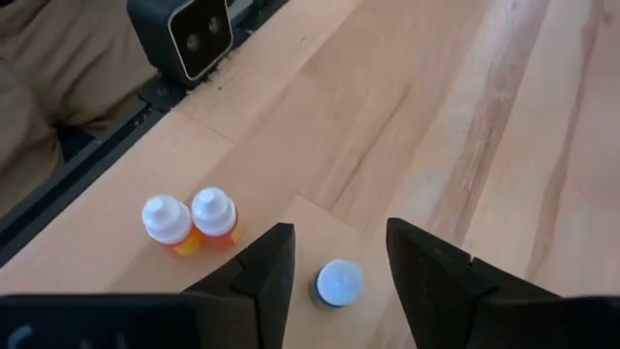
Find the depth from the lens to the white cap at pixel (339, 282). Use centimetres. Maybe 11.9 centimetres.
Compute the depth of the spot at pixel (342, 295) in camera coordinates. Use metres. 0.120 metres or so.
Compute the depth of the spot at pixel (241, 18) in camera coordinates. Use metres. About 0.225 metres.
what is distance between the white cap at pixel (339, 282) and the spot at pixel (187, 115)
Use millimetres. Straight line: 132 millimetres.
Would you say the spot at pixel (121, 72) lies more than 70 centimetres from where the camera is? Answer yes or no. no
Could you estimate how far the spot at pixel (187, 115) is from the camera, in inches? Roughly 7.3 inches.
